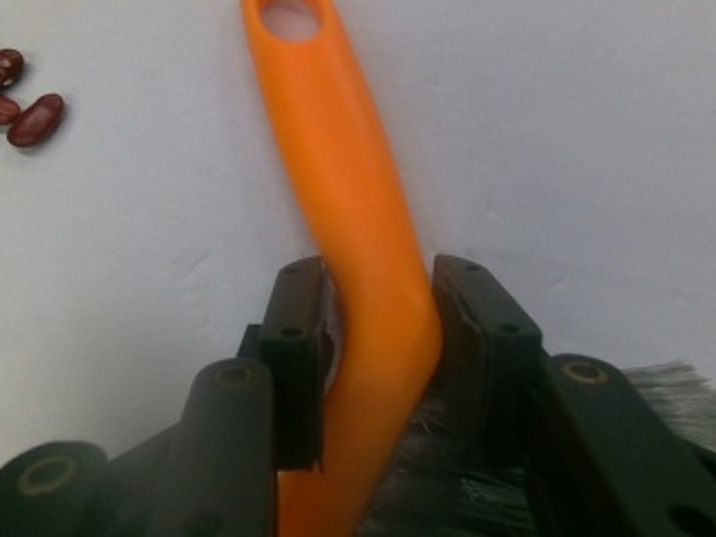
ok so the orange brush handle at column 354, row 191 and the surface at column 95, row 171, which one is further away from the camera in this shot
the surface at column 95, row 171
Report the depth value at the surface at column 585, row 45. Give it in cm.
roughly 12.7cm
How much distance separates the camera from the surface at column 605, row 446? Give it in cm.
roughly 5.4cm
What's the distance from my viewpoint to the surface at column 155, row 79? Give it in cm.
roughly 12.3cm
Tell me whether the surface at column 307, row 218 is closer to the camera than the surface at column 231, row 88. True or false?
true
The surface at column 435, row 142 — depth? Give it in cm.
roughly 12.0cm
